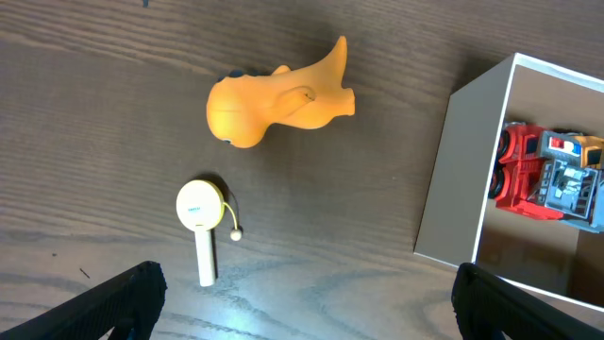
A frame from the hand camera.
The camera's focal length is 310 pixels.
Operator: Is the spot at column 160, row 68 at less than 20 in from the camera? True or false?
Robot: true
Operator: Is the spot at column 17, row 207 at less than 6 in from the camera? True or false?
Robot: false
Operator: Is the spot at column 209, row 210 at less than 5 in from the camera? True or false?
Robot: false
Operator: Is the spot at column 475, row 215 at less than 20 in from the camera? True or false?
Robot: true
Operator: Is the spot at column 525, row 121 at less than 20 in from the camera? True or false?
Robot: true
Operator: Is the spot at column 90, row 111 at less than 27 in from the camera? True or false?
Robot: true
